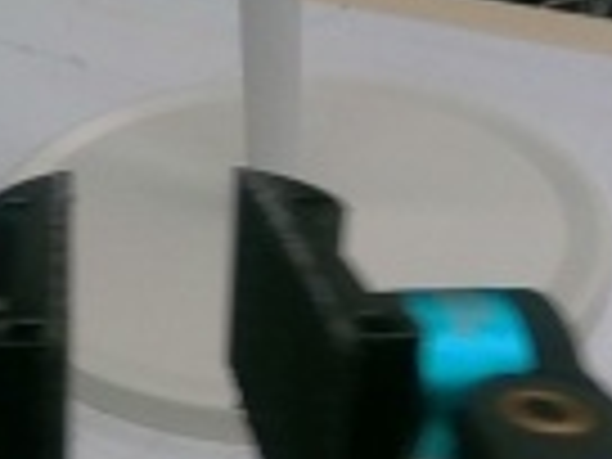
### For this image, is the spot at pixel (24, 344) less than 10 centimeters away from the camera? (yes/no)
yes

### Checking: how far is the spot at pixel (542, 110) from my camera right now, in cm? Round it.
42 centimeters

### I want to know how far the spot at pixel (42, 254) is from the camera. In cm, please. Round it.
9 centimeters

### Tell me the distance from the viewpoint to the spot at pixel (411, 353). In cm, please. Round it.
8 centimeters

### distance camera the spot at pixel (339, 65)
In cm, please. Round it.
47 centimeters

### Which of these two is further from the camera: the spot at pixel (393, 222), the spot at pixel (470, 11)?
the spot at pixel (470, 11)

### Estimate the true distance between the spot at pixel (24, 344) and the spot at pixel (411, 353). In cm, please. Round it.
3 centimeters

